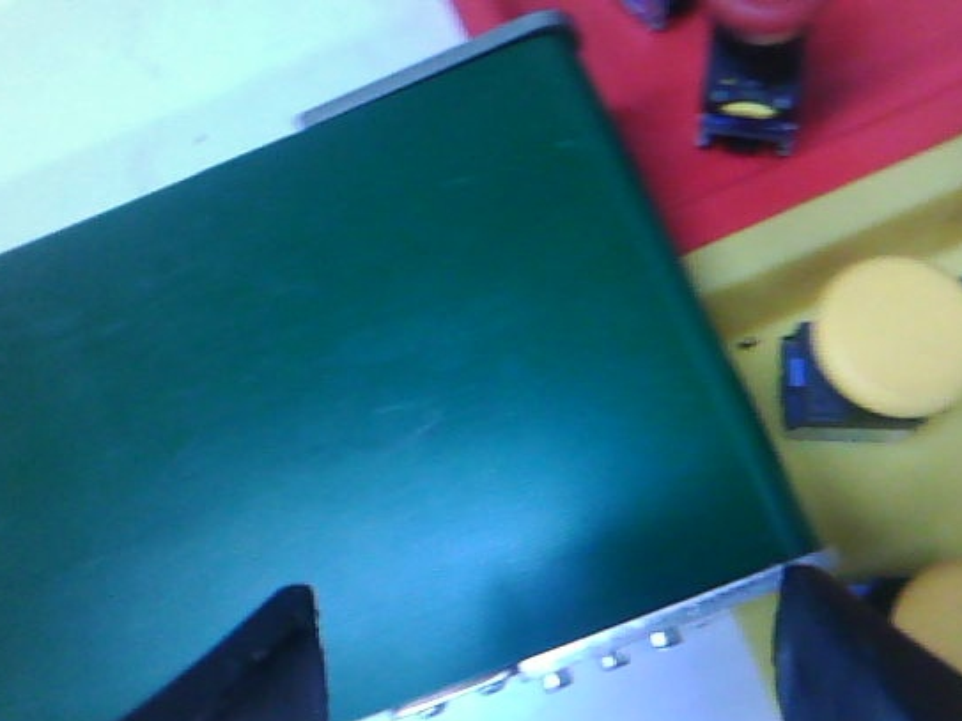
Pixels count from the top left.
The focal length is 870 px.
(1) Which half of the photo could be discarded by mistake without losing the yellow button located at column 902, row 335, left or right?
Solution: left
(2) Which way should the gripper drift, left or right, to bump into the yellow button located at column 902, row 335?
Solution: right
